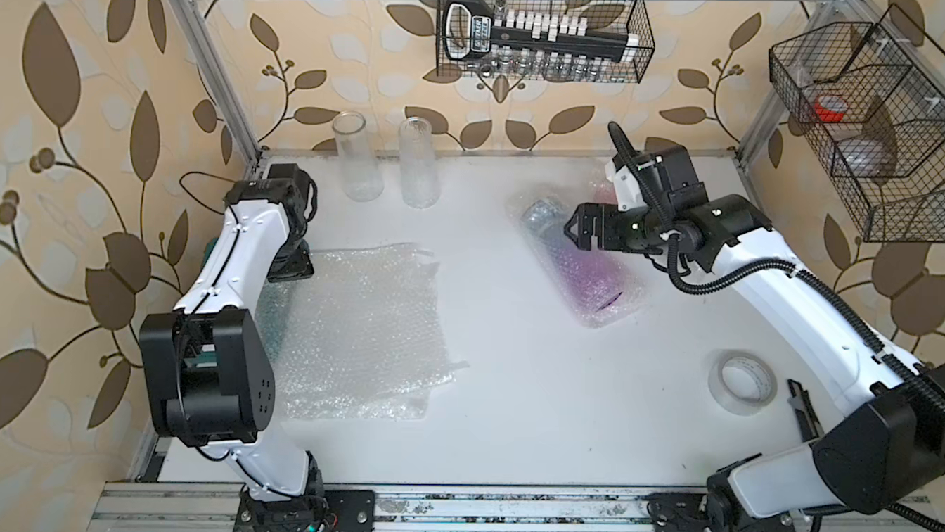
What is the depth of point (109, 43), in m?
0.791
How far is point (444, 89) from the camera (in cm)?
113.2
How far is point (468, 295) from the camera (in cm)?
98.5
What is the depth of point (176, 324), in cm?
46.2
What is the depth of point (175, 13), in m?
0.966
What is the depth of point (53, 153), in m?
0.688
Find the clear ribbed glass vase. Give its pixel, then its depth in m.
(421, 186), 1.149 m
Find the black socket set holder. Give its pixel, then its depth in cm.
(472, 26), 85.4 cm
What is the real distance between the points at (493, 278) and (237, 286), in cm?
58.0
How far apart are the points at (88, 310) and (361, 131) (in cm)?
52.0
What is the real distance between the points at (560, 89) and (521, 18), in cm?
32.9
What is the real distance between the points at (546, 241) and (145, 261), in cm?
70.8
